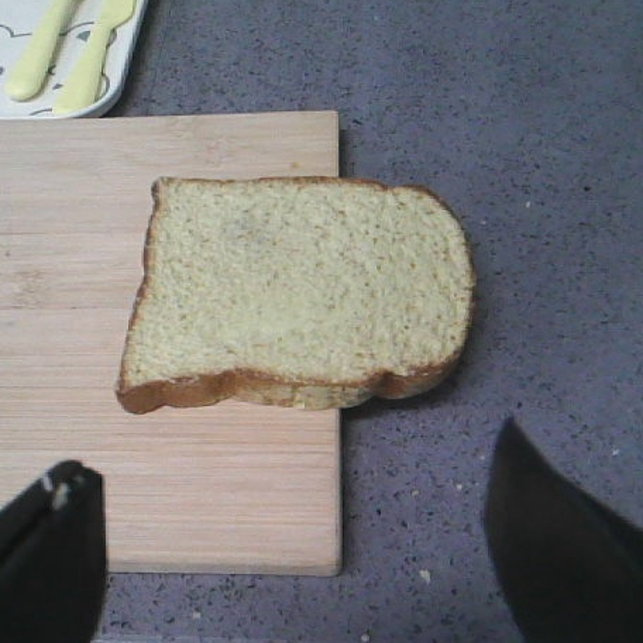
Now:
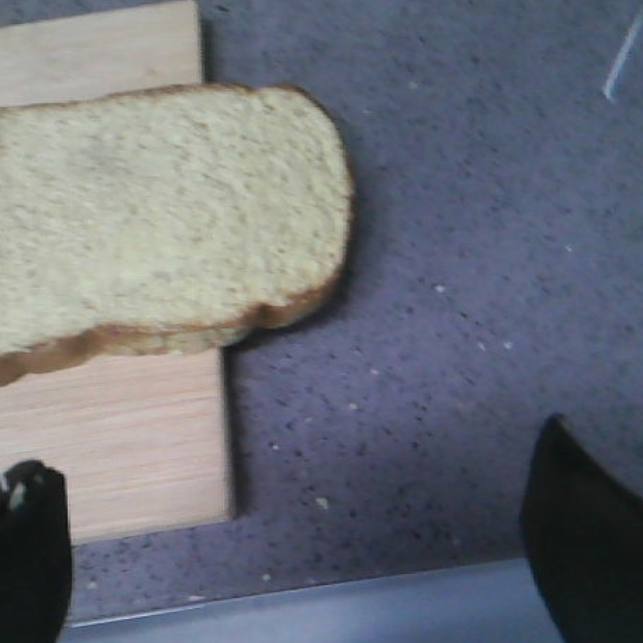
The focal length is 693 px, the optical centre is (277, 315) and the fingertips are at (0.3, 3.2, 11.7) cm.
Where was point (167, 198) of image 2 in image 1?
[306, 268]
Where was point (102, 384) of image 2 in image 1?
[230, 425]
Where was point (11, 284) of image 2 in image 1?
[165, 323]
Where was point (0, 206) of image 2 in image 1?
[161, 258]
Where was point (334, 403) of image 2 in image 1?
[441, 482]
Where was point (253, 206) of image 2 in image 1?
[382, 285]
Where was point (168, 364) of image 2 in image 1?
[291, 416]
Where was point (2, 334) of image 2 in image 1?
[152, 364]
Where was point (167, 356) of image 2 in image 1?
[290, 408]
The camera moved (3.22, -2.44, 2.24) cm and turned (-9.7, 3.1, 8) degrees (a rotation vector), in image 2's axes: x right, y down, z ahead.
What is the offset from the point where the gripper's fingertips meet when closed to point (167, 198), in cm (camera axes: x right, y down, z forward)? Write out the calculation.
In image 1: (306, 268)
Lens distortion: small
With the camera's turn undone = (306, 268) rotated by (9.7, -3.1, -8) degrees = (253, 147)
Disparity in x = 253 − 167 = 86 px
Pixels from centre = 253 − 277 = -24 px
Depth = (focal length × move right − pixels from centre × move ahead) / disparity = (693 × 3.22 − (-24) × 2.24) / 86 = (2231.46 − (-53.76)) / 86 = 2285.22 / 86 = 26.6 cm
Right of the camera = (x − centre x) × depth / focal length = (167 − 277) × 26.6 / 693 = -4.2 cm
Down from the camera = (y − centre y) × depth / focal length = (198 − 315) × 26.6 / 693 = -4.5 cm
Offset = (right, down, depth) − fingertips = (-4.2, -4.5, 26.6) − (0.3, 3.2, 11.7) = (-4.5, -7.7, 14.9) cm
Between the fingers? no
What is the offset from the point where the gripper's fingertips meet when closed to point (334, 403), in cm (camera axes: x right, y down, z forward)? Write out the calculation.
In image 1: (441, 482)
Lens distortion: small
With the camera's turn undone = (441, 482) rotated by (9.7, -3.1, -8) degrees = (411, 340)
Disparity in x = 411 − 334 = 77 px
Pixels from centre = 411 − 277 = 134 px
Depth = (focal length × move right − pixels from centre × move ahead) / disparity = (693 × 3.22 − 134 × 2.24) / 77 = (2231.46 − 300.16) / 77 = 1931.3 / 77 = 25.1 cm
Right of the camera = (x − centre x) × depth / focal length = (334 − 277) × 25.1 / 693 = 2.1 cm
Down from the camera = (y − centre y) × depth / focal length = (403 − 315) × 25.1 / 693 = 3.2 cm
Offset = (right, down, depth) − fingertips = (2.1, 3.2, 25.1) − (0.3, 3.2, 11.7) = (1.8, 0.0, 13.4) cm
Between the fingers? no
